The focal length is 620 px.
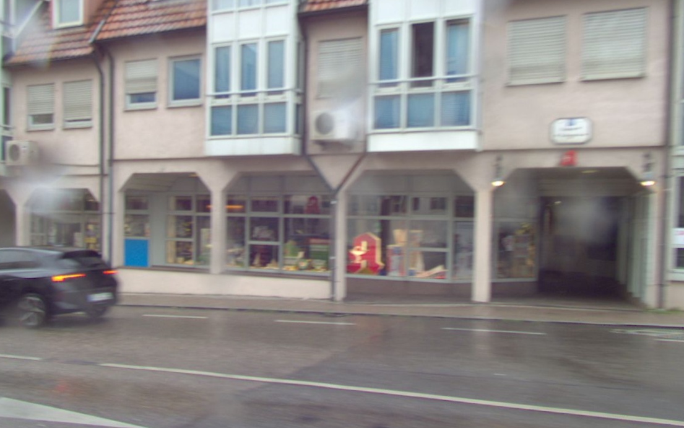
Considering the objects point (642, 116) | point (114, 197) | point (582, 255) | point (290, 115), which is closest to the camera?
point (642, 116)

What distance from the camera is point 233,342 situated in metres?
15.1

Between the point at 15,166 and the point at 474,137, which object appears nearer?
the point at 474,137

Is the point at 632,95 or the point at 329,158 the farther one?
the point at 329,158

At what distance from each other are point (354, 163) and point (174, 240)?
7.10 metres

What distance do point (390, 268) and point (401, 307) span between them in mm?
3138

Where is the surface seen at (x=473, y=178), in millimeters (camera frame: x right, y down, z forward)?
(2744, -725, 13369)

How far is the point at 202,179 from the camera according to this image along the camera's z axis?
18.0 m

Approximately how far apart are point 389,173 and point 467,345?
198 inches

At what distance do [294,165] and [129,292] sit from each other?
5544 mm

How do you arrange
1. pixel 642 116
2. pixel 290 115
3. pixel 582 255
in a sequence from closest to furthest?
pixel 642 116, pixel 290 115, pixel 582 255

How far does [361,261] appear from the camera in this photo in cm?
1664

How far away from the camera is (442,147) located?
509 inches

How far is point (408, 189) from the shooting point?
1606cm

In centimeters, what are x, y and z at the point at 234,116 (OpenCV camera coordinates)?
(-254, -222, 1444)

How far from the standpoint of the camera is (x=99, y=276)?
982 centimetres

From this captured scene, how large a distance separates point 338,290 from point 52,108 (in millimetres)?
9843

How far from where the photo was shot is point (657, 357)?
12357 millimetres

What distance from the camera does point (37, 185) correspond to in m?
17.3

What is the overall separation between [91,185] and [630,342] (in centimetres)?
1482

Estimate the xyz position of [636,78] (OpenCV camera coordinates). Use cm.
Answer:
(551, -246, 1235)

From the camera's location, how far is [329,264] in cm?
1724
